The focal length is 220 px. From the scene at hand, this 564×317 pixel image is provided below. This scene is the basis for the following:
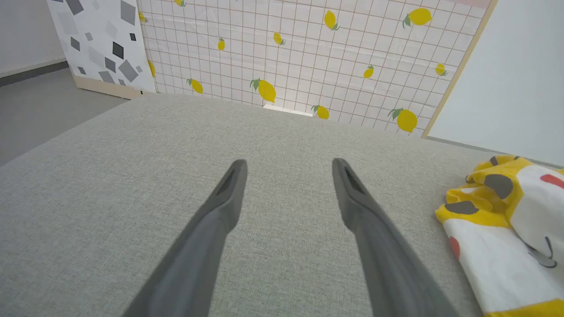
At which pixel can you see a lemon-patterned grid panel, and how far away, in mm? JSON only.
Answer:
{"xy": [308, 57], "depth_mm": 814}

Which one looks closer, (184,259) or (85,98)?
(184,259)

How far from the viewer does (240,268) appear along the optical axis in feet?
0.549

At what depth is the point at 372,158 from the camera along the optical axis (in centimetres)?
30.9

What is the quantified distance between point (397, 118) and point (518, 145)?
68.1 cm

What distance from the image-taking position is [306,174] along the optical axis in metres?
0.262

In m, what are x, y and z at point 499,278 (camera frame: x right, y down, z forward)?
(0.172, 0.101, 0.157)

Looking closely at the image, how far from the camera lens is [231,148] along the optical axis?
0.291m

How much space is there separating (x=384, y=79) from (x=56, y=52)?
1.967 meters

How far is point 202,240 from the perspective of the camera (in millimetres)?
67

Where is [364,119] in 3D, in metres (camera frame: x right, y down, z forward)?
(0.346, -0.131, 0.892)

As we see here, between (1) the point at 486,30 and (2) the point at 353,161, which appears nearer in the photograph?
(2) the point at 353,161

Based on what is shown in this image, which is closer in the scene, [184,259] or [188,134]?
[184,259]

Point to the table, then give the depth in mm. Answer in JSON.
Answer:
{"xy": [131, 154], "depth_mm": 267}

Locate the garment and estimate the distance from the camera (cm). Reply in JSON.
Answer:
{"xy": [507, 220], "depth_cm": 18.9}

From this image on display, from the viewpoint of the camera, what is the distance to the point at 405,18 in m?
0.681

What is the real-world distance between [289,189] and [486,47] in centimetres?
107.2

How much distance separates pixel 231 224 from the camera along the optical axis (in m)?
0.085

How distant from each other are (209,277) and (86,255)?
17.1cm

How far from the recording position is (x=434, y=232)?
21.0 cm
